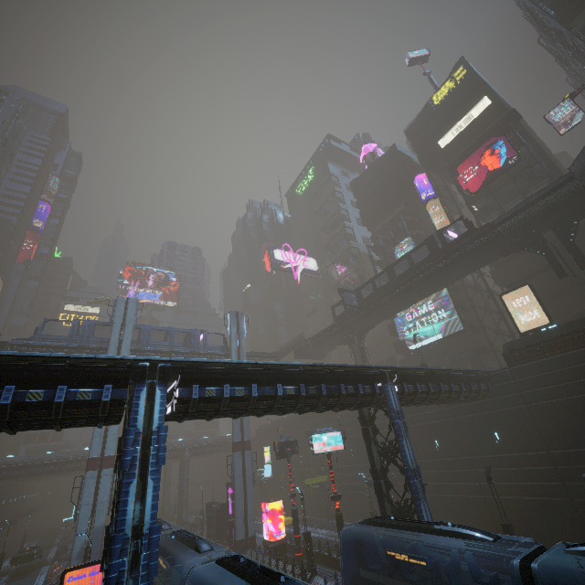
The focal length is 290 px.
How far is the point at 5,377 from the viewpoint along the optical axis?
30.5 feet

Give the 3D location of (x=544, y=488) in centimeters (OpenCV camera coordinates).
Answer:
(1801, 1402, 2092)

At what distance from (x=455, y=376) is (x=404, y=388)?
6.17 m

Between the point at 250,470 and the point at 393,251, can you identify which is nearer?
the point at 250,470

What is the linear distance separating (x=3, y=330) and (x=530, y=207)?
109m

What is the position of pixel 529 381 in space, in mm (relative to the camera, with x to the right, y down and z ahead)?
(18309, 6879, 22578)

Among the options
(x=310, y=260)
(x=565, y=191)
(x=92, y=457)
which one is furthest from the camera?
(x=310, y=260)

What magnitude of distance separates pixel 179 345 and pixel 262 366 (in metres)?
26.4

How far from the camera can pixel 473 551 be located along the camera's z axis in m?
22.0

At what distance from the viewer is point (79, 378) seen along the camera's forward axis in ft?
33.8

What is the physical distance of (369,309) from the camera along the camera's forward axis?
3900 cm

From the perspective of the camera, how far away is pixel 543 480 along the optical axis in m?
21.1

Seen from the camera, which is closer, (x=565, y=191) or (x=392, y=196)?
(x=565, y=191)

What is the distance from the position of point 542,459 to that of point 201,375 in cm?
2524

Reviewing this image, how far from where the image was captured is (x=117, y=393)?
1077 cm

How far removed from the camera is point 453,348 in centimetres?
3859

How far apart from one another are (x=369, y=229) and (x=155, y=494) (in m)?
54.6

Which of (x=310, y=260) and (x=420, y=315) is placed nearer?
(x=420, y=315)

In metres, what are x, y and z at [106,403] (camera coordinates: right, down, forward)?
(-6.64, 3.97, 10.45)

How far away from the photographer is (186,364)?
12.7 meters

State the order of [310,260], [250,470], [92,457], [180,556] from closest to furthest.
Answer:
[180,556] < [92,457] < [250,470] < [310,260]

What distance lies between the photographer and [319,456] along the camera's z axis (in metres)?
42.1

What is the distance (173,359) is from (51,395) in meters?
3.88
